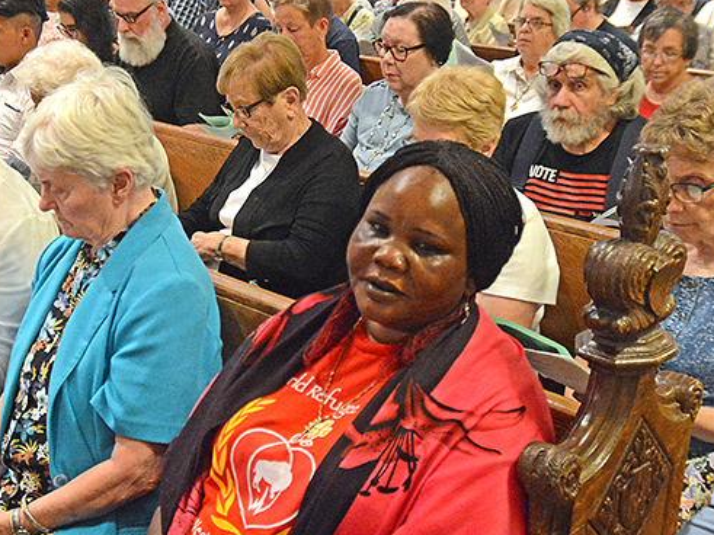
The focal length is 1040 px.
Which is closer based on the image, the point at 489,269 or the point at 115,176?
the point at 489,269

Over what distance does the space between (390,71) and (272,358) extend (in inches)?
87.6

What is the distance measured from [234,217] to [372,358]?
1.62 m

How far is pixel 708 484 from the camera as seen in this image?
229 cm

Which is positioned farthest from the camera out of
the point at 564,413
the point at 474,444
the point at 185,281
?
the point at 185,281

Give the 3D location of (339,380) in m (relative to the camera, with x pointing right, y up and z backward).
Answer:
(-0.03, -0.18, -1.66)

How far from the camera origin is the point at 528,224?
2.48 meters

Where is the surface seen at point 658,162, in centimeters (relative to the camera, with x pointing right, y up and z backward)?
(40, 14, -142)

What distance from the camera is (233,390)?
174cm

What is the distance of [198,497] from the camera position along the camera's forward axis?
1.73m

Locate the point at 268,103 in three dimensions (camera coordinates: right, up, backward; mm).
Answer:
(-261, 479, -3016)

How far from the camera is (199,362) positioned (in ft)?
6.76

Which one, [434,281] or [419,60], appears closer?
[434,281]

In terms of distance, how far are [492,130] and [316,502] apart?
1432 mm

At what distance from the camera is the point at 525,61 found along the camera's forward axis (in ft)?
14.7

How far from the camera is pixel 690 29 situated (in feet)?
13.9

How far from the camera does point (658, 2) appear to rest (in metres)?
6.63

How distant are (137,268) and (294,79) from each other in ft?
3.79

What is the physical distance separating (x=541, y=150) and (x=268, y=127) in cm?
97

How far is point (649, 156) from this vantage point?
1.43 meters

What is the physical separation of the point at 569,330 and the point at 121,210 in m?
1.24

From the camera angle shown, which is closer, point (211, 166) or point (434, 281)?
point (434, 281)

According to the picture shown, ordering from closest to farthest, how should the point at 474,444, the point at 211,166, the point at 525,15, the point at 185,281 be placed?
the point at 474,444 < the point at 185,281 < the point at 211,166 < the point at 525,15
